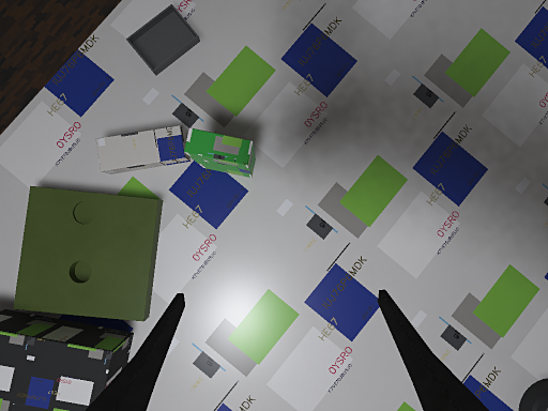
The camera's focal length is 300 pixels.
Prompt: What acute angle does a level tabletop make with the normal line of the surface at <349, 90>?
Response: 90°

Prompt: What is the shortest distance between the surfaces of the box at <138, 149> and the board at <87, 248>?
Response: 26 mm

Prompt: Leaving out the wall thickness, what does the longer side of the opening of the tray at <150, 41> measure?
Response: 70 mm

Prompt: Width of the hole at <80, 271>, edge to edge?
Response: 27 mm

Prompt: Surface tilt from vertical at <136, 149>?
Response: 90°

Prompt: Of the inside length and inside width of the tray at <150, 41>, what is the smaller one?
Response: 50 mm

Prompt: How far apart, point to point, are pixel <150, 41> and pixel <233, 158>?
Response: 229 mm

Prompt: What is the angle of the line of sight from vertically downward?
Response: 3°

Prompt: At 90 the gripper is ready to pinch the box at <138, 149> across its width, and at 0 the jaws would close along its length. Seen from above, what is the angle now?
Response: 9°

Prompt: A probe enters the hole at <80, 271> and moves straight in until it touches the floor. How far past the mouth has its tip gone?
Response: 11 mm

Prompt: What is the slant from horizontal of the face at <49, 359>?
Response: 0°

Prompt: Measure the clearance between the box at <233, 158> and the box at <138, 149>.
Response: 18 mm

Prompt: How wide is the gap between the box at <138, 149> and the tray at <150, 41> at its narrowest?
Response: 78 mm

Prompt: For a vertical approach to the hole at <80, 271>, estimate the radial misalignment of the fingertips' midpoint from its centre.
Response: 230 mm

